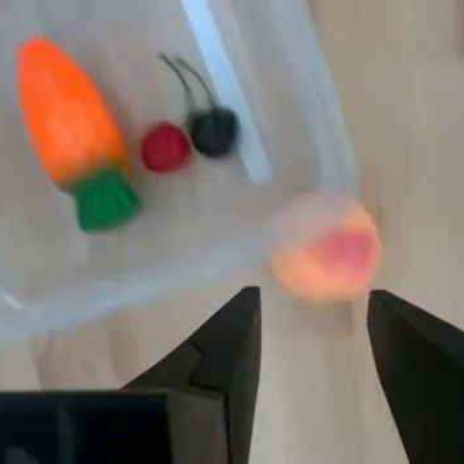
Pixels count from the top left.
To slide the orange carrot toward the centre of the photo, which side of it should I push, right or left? left
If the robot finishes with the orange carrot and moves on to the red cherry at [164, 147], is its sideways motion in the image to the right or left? right
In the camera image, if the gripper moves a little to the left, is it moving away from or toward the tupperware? toward
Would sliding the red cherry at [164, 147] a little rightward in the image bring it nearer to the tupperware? no
